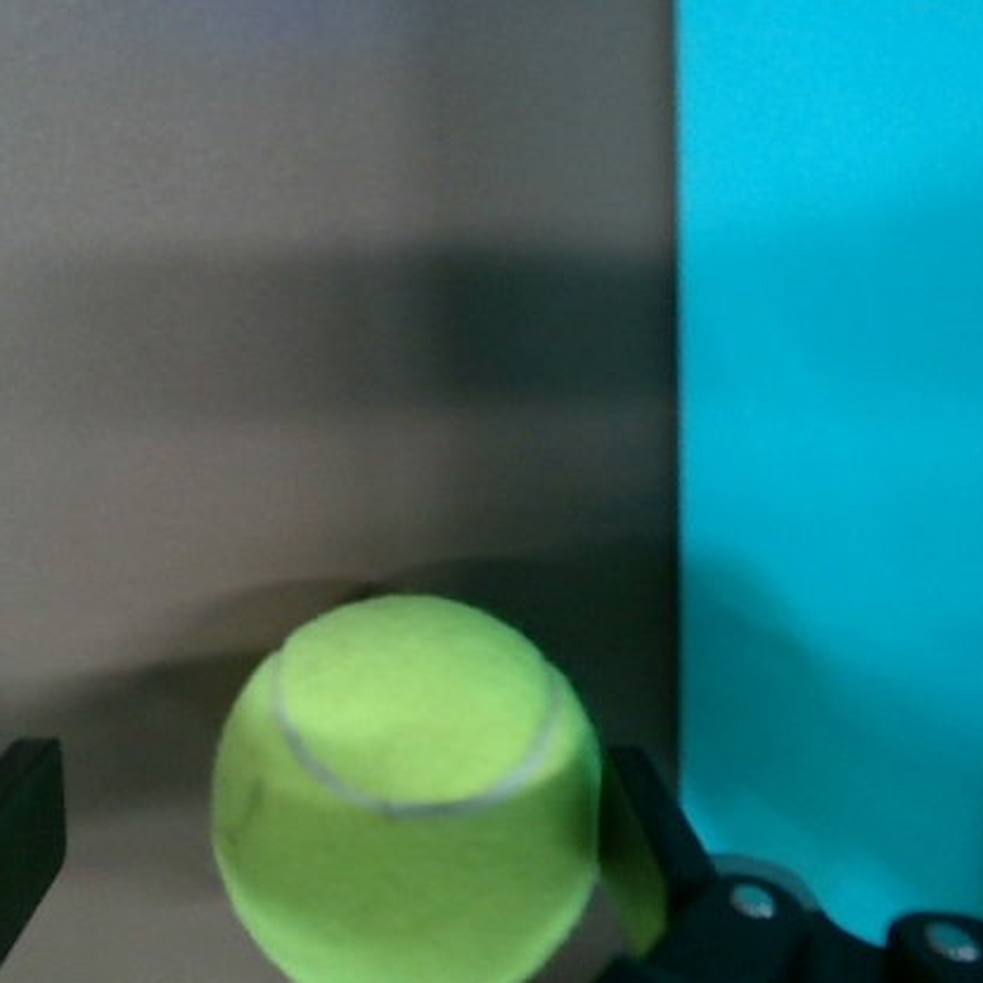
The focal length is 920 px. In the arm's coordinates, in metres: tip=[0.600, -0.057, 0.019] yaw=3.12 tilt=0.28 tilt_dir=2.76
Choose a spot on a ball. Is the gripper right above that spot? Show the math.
Ball: at (403, 787)
Where the gripper would land: (338, 766)
Gap right in the image ~ 0.004 m
Gap up in the image ~ 0.013 m (as if seen from straight overhead; perspective puts the point's pixel below the landing spot)
Image right, in the arm's axes = (cos(yaw), sin(yaw)) = (cos(3.12), sin(3.12)) = (-1.000, 0.022)
Image up, in the arm's axes = (-sin(yaw), cos(yaw)) = (-0.022, -1.000)
Move = gap right * image right + gap up * image up = 0.004 * (-1.000, 0.022) + 0.013 * (-0.022, -1.000) = (-0.004, -0.013) m
New position = tip + move = (0.600, -0.057) + (-0.004, -0.013) = (0.596, -0.070) m
Length of the move = sqrt((-0.004)**2 + (-0.013)**2) = 0.014 m
Lined up (within 0.02 m)? 0.014 < 0.02, so yes
